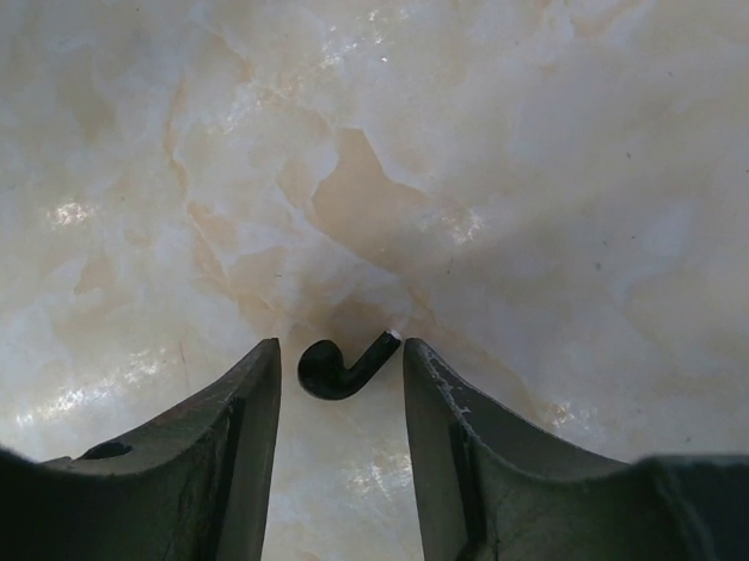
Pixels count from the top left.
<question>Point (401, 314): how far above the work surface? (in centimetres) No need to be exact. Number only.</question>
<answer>0</answer>
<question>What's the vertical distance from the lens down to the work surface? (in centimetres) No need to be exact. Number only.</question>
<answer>15</answer>
